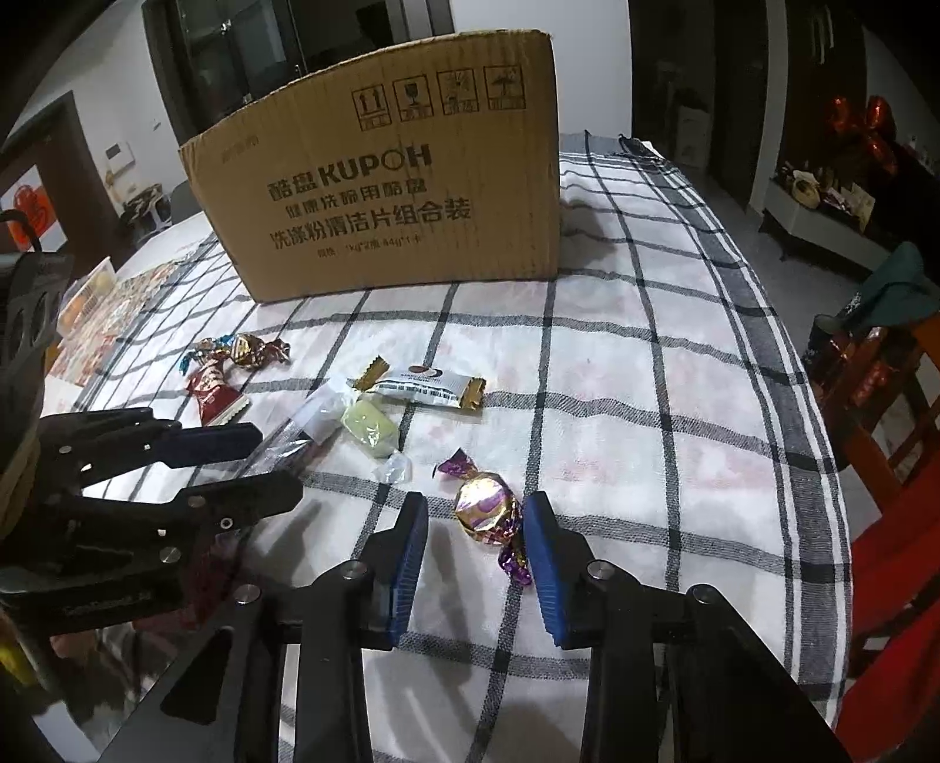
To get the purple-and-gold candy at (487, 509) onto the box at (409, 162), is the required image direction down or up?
up
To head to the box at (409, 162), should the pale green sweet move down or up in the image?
up
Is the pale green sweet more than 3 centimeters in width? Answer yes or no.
no
